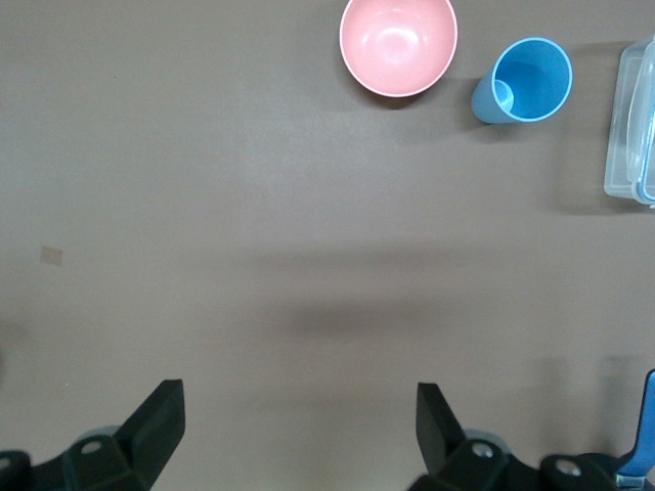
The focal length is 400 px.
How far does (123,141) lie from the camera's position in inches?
20.65

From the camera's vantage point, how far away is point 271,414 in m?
0.586

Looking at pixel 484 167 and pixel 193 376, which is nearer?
pixel 484 167

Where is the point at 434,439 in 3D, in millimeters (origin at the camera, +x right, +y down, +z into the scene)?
(32, 60, 122)

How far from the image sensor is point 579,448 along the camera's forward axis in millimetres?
590

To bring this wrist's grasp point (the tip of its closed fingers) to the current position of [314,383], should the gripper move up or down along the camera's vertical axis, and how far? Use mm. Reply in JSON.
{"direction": "down", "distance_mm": 139}

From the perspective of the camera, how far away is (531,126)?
0.517 m

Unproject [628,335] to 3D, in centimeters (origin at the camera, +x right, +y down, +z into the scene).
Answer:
(42.7, 12.6, 56.1)

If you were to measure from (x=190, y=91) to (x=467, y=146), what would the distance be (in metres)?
0.370

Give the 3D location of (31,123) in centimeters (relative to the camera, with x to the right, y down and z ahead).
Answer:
(-39.8, -16.5, 52.2)

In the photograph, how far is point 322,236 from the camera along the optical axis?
542 mm

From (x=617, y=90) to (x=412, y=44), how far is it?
274 millimetres

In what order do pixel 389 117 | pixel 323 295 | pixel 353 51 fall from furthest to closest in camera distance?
pixel 323 295
pixel 389 117
pixel 353 51

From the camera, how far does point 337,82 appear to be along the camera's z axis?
0.510 m

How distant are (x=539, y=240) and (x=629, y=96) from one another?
0.209 m

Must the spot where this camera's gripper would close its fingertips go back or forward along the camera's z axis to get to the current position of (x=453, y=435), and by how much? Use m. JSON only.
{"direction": "back", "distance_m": 0.050}

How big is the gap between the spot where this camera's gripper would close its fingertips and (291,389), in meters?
0.443

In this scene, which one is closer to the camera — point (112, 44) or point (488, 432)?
point (112, 44)

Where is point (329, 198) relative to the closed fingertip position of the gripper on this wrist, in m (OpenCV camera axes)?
(0.009, -0.125, 0.370)

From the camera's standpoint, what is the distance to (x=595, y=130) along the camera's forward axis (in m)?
0.517

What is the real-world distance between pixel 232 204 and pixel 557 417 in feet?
1.855

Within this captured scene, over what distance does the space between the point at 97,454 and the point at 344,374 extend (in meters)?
0.497

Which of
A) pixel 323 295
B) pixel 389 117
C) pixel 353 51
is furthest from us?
pixel 323 295

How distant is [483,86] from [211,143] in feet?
1.135

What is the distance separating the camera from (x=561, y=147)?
0.521m

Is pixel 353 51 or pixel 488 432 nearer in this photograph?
pixel 353 51

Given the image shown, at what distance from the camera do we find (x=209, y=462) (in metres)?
0.601
